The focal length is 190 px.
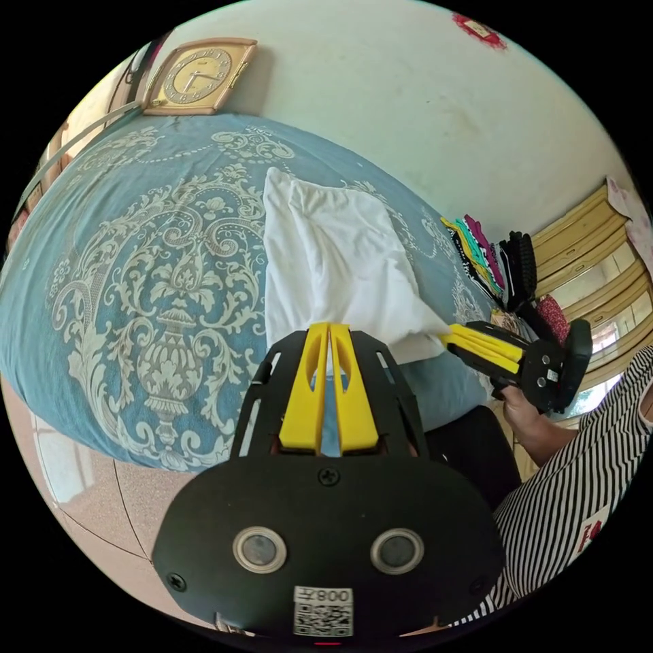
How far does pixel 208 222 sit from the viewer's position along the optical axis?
0.663ft

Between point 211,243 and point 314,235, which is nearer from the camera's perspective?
point 211,243

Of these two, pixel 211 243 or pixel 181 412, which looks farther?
pixel 211 243

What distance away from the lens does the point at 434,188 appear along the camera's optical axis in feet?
2.265

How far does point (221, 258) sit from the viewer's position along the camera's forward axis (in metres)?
0.197

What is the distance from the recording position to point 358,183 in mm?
445

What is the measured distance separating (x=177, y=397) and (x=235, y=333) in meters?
0.084

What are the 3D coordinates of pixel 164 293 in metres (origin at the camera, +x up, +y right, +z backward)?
(0.041, -0.170, -0.152)

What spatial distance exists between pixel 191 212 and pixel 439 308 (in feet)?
1.661

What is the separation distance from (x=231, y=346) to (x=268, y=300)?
0.063 metres

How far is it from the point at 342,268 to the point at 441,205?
0.970 m

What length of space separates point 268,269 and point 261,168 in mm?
275

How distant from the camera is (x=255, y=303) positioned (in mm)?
201

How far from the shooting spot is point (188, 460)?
119 millimetres

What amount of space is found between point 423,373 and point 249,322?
27.6 cm

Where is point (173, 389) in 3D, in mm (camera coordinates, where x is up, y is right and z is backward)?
(-50, -137, -131)

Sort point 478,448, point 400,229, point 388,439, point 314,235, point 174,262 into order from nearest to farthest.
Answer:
point 388,439 → point 174,262 → point 314,235 → point 478,448 → point 400,229

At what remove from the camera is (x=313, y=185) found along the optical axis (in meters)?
0.304

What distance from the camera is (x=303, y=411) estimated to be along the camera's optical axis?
2.78 inches

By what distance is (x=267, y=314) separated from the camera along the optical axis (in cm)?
19.7

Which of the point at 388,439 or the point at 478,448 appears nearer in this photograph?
the point at 388,439

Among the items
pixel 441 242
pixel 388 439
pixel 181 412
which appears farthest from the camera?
pixel 441 242

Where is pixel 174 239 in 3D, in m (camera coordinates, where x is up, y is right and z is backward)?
(0.114, -0.189, -0.172)
